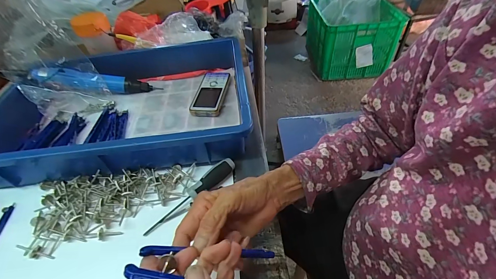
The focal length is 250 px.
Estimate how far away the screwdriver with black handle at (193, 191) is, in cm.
35.0
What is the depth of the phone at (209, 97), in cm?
50.4
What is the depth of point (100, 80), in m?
0.50
